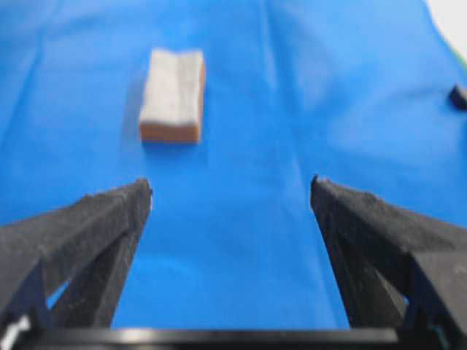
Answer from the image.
Query: Do you know how wide the sponge seen at <173, 95> is? Answer in millimeters.
Result: 56
Query: depth from camera for the sponge seen at <173, 95>
Answer in millimeters.
Result: 446
Query: I'd like the distance from the camera to the blue cloth seen at <241, 240>. Answer in millimeters.
Result: 374
